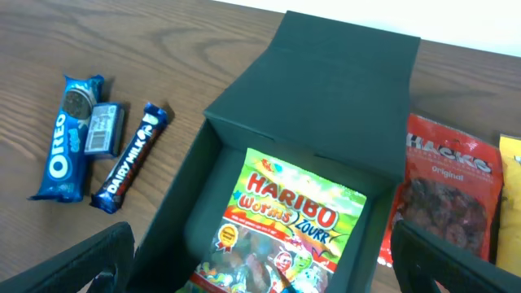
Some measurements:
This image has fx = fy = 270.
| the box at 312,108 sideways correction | 59 millimetres right |
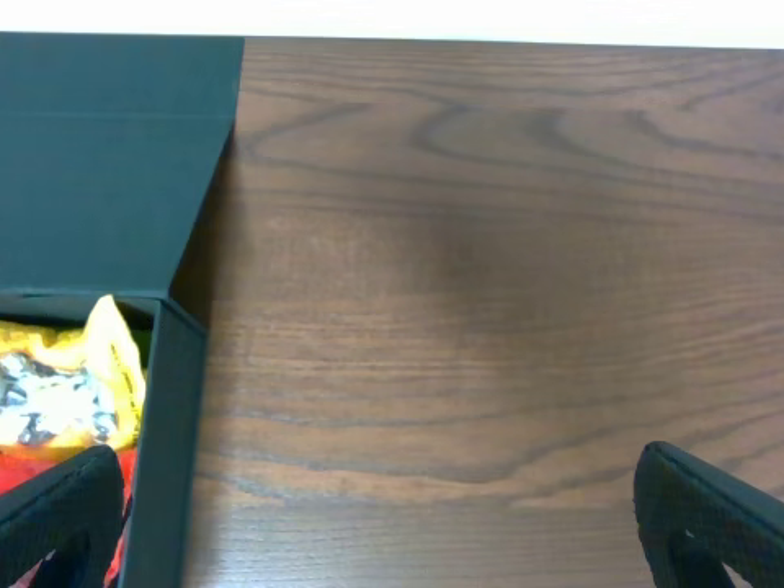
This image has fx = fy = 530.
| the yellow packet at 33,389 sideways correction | 184 millimetres left |
